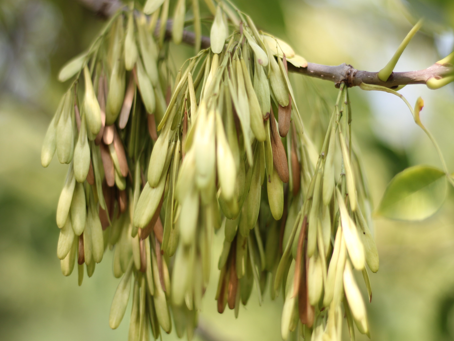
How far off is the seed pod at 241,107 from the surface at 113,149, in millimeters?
Around 64 millimeters
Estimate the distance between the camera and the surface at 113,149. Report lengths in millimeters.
Around 165 millimeters
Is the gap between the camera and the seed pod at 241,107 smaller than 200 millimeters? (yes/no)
Yes
